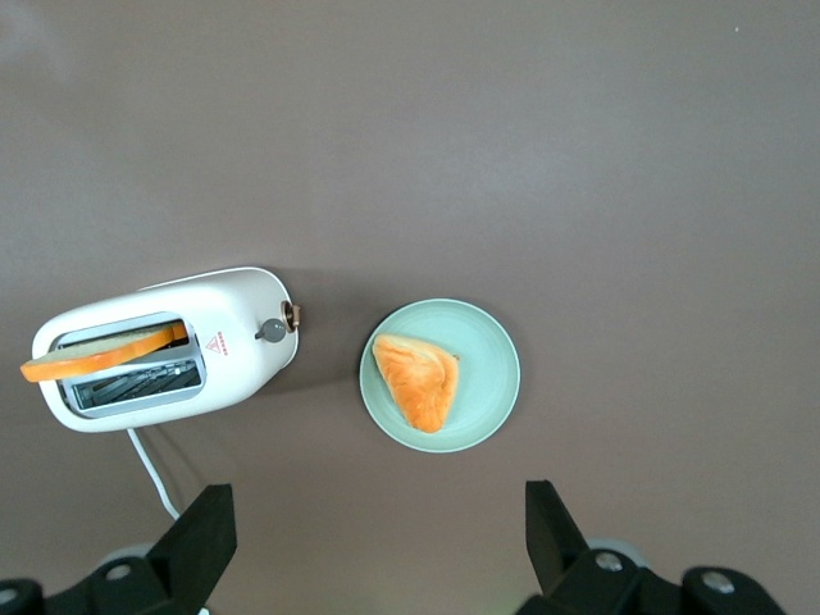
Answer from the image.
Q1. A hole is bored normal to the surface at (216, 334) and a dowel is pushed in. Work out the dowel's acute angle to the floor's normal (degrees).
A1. 3°.

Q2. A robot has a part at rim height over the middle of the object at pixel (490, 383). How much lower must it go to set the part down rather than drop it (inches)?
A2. 0.4 inches.

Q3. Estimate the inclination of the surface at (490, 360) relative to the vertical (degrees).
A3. 81°.

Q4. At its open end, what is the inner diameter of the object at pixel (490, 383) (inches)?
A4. 7.2 inches.

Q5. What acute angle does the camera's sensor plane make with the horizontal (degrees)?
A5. 9°.

